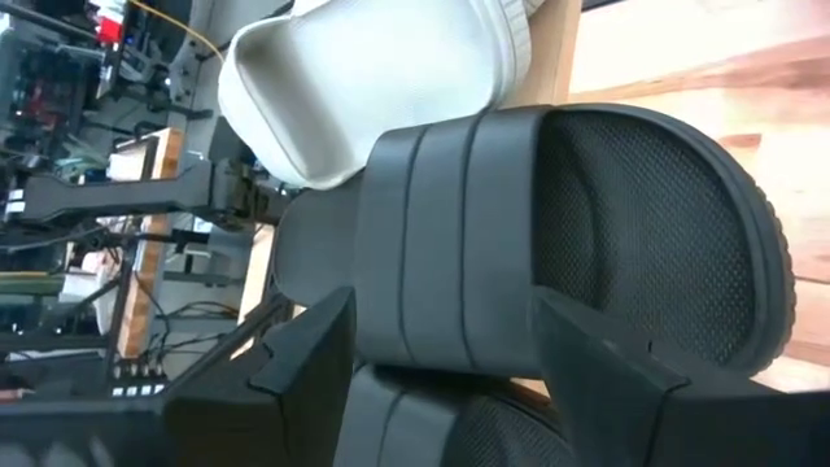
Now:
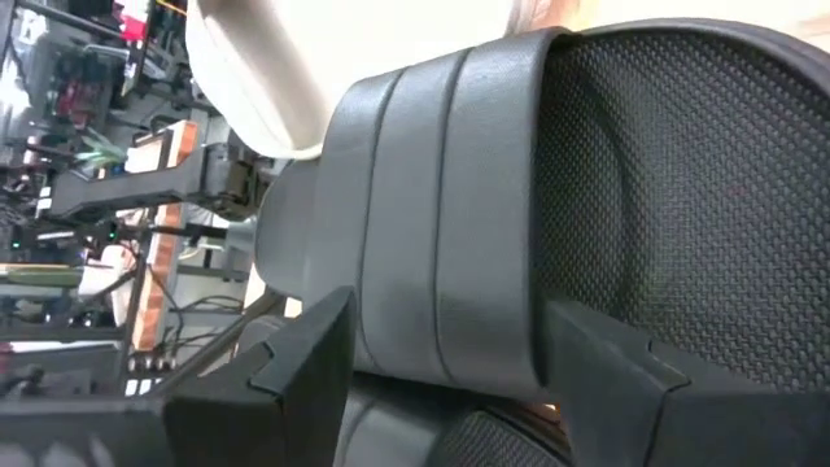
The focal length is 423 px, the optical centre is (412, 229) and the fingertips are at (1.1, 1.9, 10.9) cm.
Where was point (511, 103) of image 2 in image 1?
[516, 165]
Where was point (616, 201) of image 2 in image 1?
[589, 232]
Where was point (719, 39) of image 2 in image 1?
[656, 127]
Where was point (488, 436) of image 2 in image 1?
[493, 416]
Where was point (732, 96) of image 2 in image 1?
[665, 164]
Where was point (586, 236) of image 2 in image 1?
[568, 258]
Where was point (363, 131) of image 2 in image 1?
[396, 178]
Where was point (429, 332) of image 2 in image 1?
[457, 329]
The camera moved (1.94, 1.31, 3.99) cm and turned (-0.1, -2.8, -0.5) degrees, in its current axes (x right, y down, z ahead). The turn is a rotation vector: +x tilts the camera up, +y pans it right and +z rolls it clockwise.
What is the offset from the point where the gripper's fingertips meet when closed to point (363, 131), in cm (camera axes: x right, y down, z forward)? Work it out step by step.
Match in image 1: (396, 178)
Lens distortion: small
With the camera's turn undone = (396, 178) rotated by (0.1, 2.8, 0.5) degrees = (417, 177)
Disparity in x = 417 − 363 = 54 px
Pixels from centre = 417 − 412 = 5 px
Depth = (focal length × move right − pixels from centre × move ahead) / disparity = (423 × 1.94 − 5 × 3.99) / 54 = (820.62 − 19.95) / 54 = 800.67 / 54 = 14.8 cm
Right of the camera = (x − centre x) × depth / focal length = (363 − 412) × 14.8 / 423 = -1.7 cm
Down from the camera = (y − centre y) × depth / focal length = (131 − 229) × 14.8 / 423 = -3.4 cm
Offset = (right, down, depth) − fingertips = (-1.7, -3.4, 14.8) − (1.1, 1.9, 10.9) = (-2.8, -5.3, 3.9) cm
Between the fingers? no
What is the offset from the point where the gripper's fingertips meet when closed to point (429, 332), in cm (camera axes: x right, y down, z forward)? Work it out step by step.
Match in image 1: (457, 329)
Lens distortion: small
With the camera's turn undone = (457, 329) rotated by (0.1, 2.8, 0.5) degrees = (477, 329)
Disparity in x = 477 − 429 = 48 px
Pixels from centre = 477 − 412 = 65 px
Depth = (focal length × move right − pixels from centre × move ahead) / disparity = (423 × 1.94 − 65 × 3.99) / 48 = (820.62 − 259.35) / 48 = 561.27 / 48 = 11.7 cm
Right of the camera = (x − centre x) × depth / focal length = (429 − 412) × 11.7 / 423 = 0.5 cm
Down from the camera = (y − centre y) × depth / focal length = (332 − 229) × 11.7 / 423 = 2.8 cm
Offset = (right, down, depth) − fingertips = (0.5, 2.8, 11.7) − (1.1, 1.9, 10.9) = (-0.6, 0.9, 0.8) cm
Between the fingers? maybe
